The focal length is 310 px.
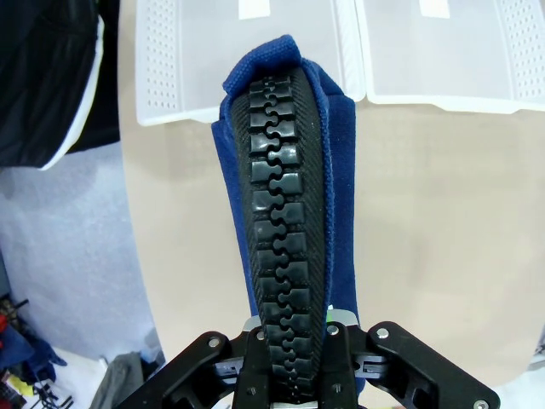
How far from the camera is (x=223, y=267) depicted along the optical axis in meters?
0.38

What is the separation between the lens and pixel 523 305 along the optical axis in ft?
1.04

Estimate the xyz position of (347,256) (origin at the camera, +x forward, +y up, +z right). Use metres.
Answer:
(0.156, -0.024, 0.039)

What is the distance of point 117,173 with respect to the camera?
1.39 meters

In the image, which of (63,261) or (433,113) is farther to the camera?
(63,261)

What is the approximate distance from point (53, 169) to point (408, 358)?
1937 millimetres

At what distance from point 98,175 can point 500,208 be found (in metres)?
1.63

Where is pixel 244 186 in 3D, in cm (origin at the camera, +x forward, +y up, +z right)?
(7.5, 0.6, -0.7)

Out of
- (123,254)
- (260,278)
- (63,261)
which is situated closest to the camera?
(260,278)

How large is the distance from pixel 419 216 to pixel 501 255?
0.13 meters

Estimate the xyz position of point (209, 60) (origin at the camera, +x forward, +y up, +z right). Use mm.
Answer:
(322, 170, -73)

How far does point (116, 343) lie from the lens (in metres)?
1.66

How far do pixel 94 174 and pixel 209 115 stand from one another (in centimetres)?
145.0

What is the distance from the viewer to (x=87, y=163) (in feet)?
4.64

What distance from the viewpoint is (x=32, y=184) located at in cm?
152.5

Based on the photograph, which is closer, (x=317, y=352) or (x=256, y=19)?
(x=317, y=352)

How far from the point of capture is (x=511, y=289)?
317mm

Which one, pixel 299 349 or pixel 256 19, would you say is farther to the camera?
pixel 256 19

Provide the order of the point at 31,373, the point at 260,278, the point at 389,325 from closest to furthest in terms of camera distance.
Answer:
the point at 260,278
the point at 389,325
the point at 31,373

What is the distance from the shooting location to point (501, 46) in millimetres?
258

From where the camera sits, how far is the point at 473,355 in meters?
0.34

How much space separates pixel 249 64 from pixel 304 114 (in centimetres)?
2.6

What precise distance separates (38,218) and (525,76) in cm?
223.3
